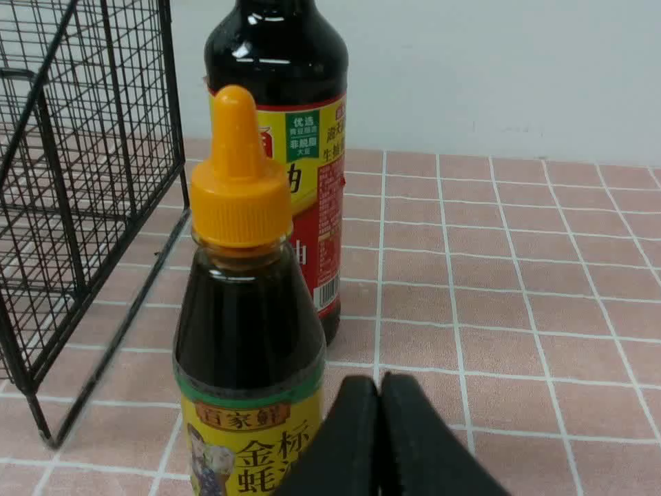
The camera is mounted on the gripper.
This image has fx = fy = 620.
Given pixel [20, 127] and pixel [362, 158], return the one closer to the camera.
pixel [20, 127]
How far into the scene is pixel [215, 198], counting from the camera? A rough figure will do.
about 16 cm
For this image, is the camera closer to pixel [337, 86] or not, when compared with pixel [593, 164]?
yes
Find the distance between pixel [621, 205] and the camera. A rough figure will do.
about 52 cm
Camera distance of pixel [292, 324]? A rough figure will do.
about 18 cm
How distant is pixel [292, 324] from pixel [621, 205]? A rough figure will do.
about 43 cm
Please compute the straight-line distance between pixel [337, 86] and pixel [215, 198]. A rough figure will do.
about 14 cm
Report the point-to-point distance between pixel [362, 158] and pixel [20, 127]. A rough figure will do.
about 37 cm
